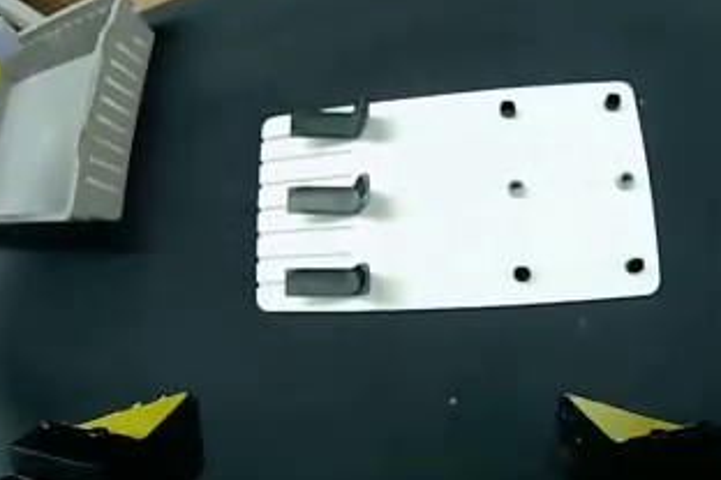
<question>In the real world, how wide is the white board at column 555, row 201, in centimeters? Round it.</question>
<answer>16</answer>
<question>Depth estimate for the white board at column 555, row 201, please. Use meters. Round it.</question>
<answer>0.33</answer>
